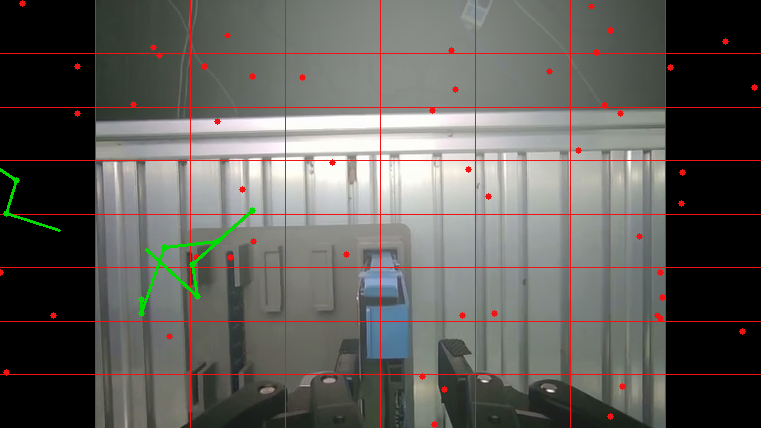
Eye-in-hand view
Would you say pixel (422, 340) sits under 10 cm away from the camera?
no
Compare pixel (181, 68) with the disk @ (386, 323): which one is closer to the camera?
The disk @ (386, 323) is the nearer one.
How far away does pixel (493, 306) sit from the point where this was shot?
Its depth is about 33.5 cm.
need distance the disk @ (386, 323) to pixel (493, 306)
I get 19.7 cm.
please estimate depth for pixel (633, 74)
Roughly 115.6 cm.
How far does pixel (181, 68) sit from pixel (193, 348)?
It comes to 114.4 cm.
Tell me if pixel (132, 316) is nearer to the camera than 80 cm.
yes
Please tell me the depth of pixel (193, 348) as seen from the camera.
Estimated at 32.9 cm.
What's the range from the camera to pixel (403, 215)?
Looks like 33.3 cm.
